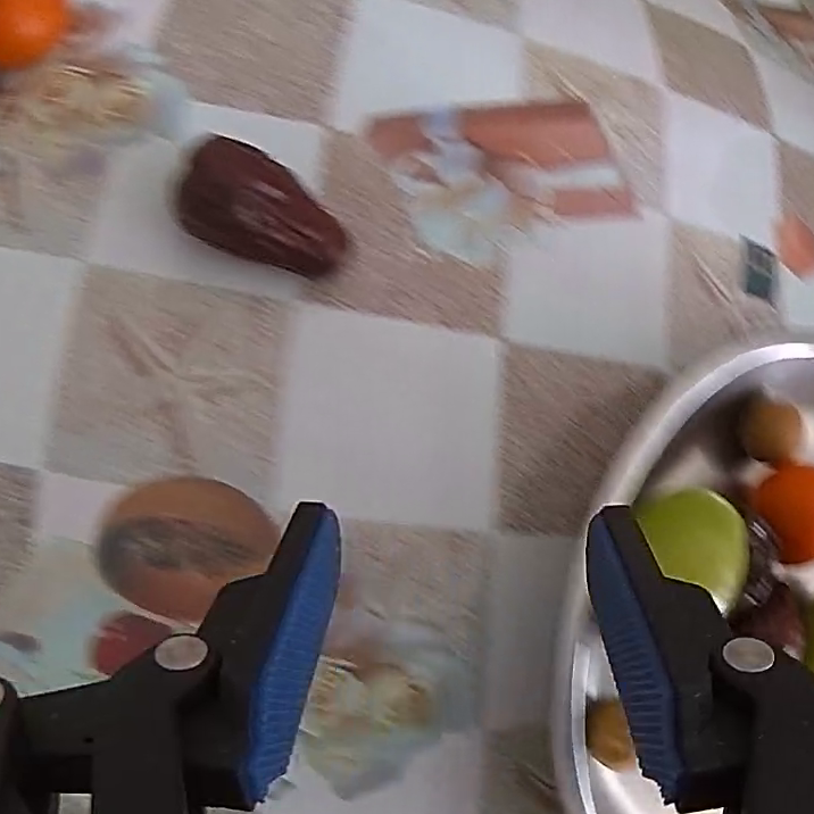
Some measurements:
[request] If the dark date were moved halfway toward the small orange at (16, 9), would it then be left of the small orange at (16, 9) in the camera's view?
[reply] no
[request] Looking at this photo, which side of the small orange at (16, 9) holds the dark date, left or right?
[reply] right
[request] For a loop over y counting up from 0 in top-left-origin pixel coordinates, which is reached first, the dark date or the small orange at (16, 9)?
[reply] the small orange
